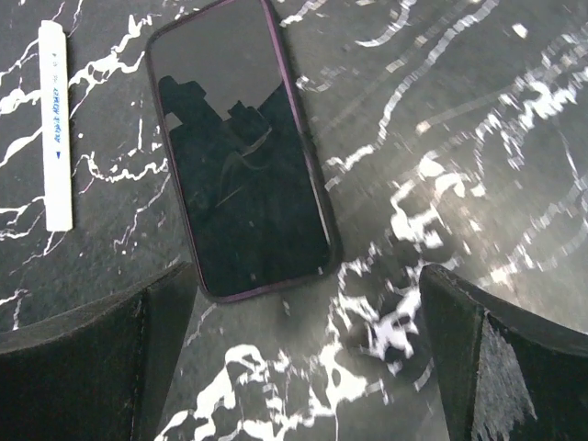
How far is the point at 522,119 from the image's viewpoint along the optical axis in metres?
0.17

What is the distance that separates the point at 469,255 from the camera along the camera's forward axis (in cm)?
17.6

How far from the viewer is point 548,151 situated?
0.17m

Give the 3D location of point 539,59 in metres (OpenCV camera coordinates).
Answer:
(0.111, -0.073, 0.170)

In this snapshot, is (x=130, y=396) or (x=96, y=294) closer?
(x=130, y=396)

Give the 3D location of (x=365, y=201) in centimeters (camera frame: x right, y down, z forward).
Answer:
(3.5, -0.9, 19.2)

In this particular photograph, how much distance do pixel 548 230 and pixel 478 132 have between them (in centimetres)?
5.4

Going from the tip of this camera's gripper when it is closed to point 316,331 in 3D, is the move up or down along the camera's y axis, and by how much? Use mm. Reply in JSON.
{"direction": "down", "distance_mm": 36}

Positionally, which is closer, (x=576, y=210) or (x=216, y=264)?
(x=576, y=210)

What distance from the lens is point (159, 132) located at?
0.23 meters

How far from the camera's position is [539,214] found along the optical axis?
168 millimetres

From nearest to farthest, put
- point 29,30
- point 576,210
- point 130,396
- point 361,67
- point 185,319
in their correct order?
point 130,396
point 185,319
point 576,210
point 361,67
point 29,30

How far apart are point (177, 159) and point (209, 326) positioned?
0.09 meters

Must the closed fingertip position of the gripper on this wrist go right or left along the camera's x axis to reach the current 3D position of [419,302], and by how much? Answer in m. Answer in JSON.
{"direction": "right", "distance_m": 0.054}

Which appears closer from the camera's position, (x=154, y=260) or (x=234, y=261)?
(x=234, y=261)

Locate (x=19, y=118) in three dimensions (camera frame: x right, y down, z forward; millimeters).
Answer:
(-169, -63, 260)

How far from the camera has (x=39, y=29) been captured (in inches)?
9.65

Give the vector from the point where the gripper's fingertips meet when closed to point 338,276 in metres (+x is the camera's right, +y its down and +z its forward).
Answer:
(0.017, 0.008, 0.046)

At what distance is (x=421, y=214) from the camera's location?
0.603 ft

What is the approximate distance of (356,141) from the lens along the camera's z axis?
0.20 m

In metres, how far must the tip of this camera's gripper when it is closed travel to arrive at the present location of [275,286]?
0.05

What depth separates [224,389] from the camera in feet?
0.69

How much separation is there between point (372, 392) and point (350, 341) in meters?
0.03

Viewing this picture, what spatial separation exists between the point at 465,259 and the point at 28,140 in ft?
0.86

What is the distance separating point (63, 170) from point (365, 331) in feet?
0.64

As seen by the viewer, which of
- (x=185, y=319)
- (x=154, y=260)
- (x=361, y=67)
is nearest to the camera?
(x=185, y=319)

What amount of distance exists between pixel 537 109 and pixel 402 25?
0.245ft
